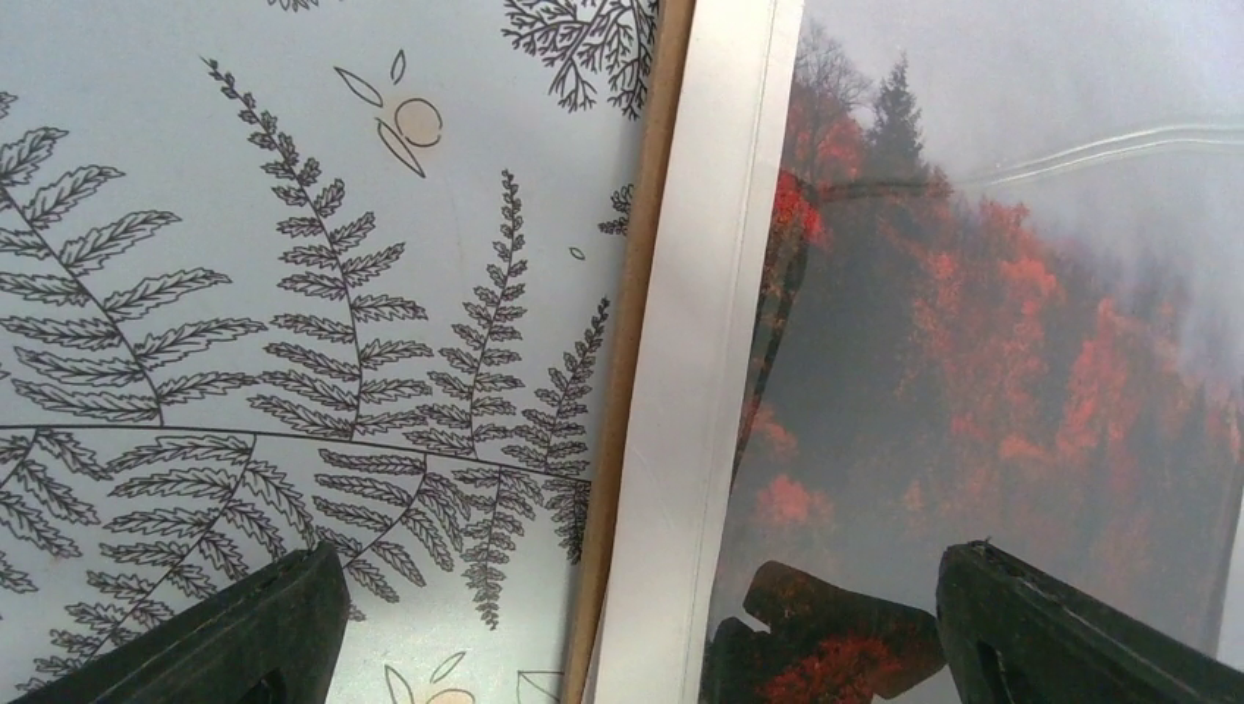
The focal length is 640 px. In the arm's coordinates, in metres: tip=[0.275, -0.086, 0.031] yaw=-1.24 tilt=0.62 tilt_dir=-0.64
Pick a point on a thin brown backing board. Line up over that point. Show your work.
Thin brown backing board: at (577, 659)
Where the gripper would land: (567, 525)
Error right in the picture ≈ 0.001 m
Error up in the picture ≈ -0.027 m
Picture right, in the arm's axes = (cos(yaw), sin(yaw)) = (cos(-1.24), sin(-1.24)) = (0.325, -0.946)
Picture up, in the arm's axes = (-sin(yaw), cos(yaw)) = (0.946, 0.325)
Move = error right * picture right + error up * picture up = 0.001 * (0.325, -0.946) + (-0.027) * (0.946, 0.325) = (-0.025, -0.010) m
Target = tip + move = (0.275, -0.086) + (-0.025, -0.010) = (0.250, -0.096) m
Distance to move = sqrt((-0.025)^2 + (-0.010)^2) = 0.027 m
Lined up already (within 0.02 m)? 0.027 >= 0.02, so no
